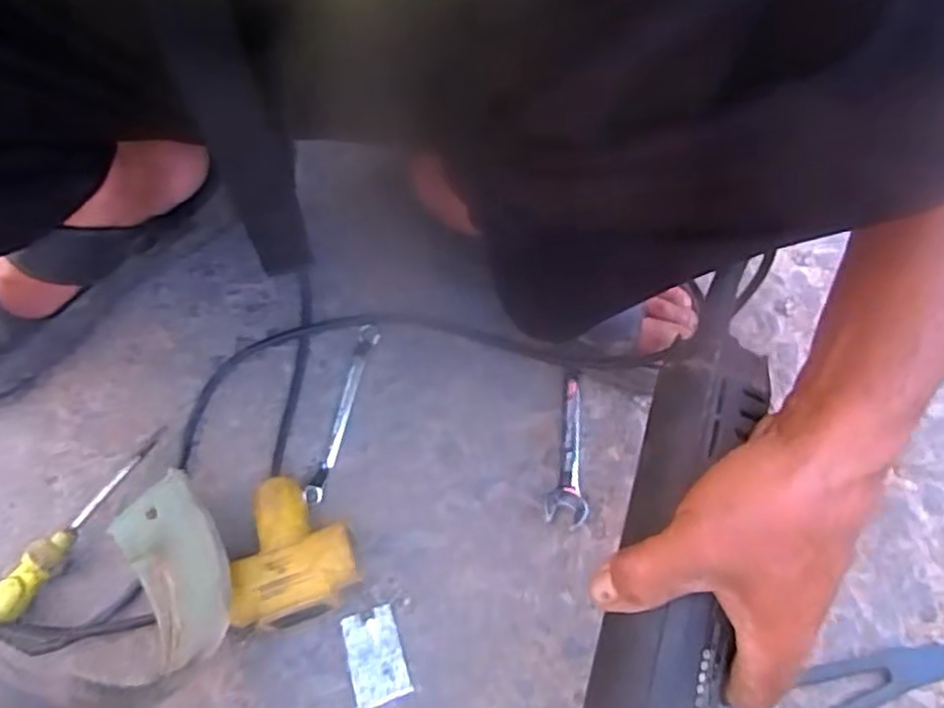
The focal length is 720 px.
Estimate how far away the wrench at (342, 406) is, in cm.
51.5
